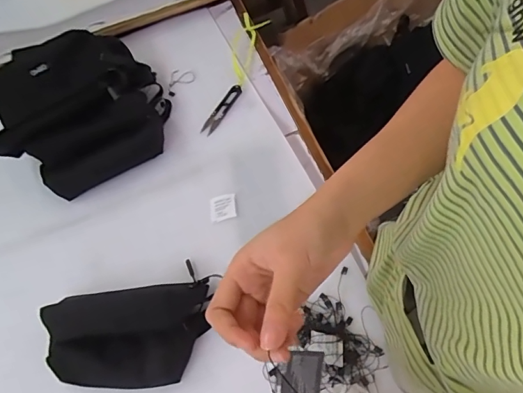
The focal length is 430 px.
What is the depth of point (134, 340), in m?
0.520
